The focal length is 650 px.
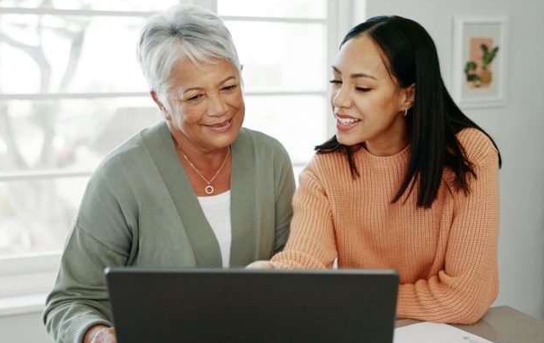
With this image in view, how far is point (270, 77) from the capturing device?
2615mm

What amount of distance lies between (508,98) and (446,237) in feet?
5.17

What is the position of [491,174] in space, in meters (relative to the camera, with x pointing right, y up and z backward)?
(0.48, -0.01, -1.42)

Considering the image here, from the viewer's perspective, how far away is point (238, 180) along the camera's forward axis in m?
1.58

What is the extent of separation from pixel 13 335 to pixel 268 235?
1159mm

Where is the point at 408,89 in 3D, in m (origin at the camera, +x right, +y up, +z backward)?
(0.32, 0.19, -1.50)

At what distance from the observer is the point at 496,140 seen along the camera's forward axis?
2.81 m

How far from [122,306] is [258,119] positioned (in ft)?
6.09

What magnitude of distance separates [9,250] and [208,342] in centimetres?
179

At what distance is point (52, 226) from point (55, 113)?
415mm

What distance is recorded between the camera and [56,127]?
7.74 ft

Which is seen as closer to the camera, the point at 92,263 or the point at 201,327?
the point at 201,327

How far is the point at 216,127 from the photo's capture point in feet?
4.93

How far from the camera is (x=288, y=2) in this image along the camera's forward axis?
261 cm

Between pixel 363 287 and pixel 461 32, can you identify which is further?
pixel 461 32

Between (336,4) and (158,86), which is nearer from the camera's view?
(158,86)

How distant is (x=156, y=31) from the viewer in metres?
1.46

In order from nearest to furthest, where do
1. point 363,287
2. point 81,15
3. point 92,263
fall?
point 363,287 < point 92,263 < point 81,15

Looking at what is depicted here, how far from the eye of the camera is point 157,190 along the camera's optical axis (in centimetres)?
148

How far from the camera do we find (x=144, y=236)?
1471mm

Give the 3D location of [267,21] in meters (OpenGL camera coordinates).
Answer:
(-0.02, 0.59, -2.57)

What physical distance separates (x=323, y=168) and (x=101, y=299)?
1.98 ft

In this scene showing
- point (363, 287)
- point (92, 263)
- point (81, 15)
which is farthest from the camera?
point (81, 15)
